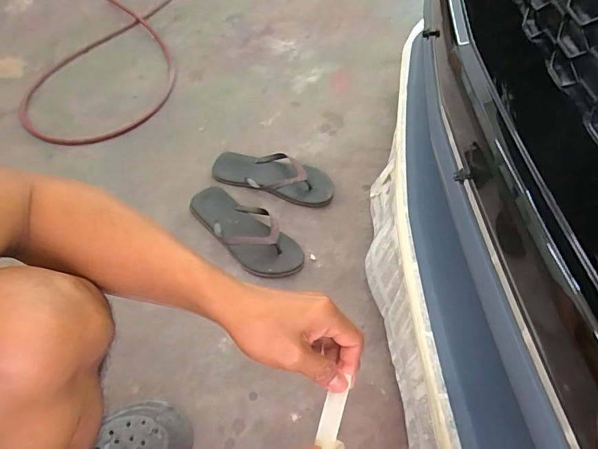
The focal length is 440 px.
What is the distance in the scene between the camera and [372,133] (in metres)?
1.058

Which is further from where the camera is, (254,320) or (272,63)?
(272,63)

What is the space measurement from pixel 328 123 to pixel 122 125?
19.71 inches

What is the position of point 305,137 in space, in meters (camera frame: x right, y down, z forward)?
(0.015, -0.206, 1.035)

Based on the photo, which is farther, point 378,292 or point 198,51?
point 198,51

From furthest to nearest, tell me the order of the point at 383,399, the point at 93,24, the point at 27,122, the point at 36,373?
the point at 93,24, the point at 27,122, the point at 383,399, the point at 36,373

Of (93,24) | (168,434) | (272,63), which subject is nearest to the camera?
(168,434)

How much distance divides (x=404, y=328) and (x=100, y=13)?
4.792 ft

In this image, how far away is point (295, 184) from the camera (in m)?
0.896

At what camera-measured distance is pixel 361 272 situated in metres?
0.808

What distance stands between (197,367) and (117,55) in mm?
1003

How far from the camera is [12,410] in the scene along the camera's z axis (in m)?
0.288

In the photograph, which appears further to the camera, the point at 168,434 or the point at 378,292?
the point at 378,292

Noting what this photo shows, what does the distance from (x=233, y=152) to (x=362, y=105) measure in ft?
1.200

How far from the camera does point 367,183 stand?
951 millimetres

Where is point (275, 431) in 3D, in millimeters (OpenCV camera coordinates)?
(-34, 303, 640)

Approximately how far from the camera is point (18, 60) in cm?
130.9

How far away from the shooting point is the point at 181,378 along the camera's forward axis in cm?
68.3

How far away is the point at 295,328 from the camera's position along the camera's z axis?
36.1 centimetres

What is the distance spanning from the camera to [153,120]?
1.041 metres

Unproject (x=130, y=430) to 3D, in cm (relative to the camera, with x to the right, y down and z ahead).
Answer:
(-22.9, 28.0, 59.2)

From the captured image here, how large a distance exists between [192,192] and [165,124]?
0.762 feet

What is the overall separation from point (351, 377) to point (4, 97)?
1200mm
